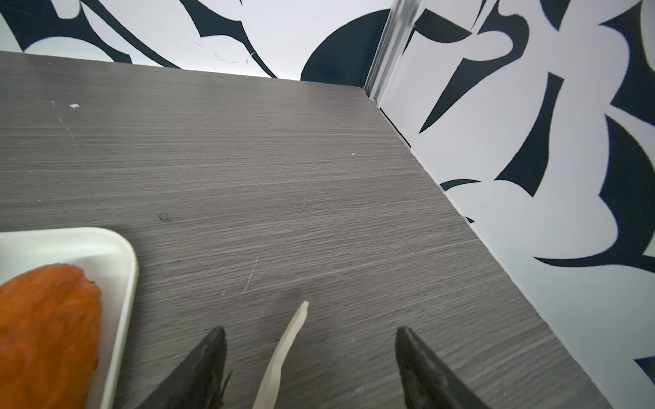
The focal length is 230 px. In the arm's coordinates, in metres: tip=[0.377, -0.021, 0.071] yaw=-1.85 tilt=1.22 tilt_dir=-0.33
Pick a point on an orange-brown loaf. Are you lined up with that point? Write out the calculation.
Orange-brown loaf: at (46, 326)
Where the gripper would land, going straight down: (294, 368)
Offset right in the picture ~ -0.115 m
Offset up in the picture ~ 0.006 m
Picture right, in the arm's axes = (cos(yaw), sin(yaw)) = (cos(-1.85), sin(-1.85)) = (-0.276, -0.961)
Picture up, in the arm's axes = (-sin(yaw), cos(yaw)) = (0.961, -0.276)
Move = offset right * picture right + offset up * picture up = -0.115 * (-0.276, -0.961) + 0.006 * (0.961, -0.276) = (0.038, 0.109) m
Target = tip + move = (0.377, -0.021) + (0.038, 0.109) = (0.415, 0.088) m
Distance to move = sqrt(0.038**2 + 0.109**2) = 0.115 m
Lined up (within 0.02 m)? 0.115 >= 0.02, so no
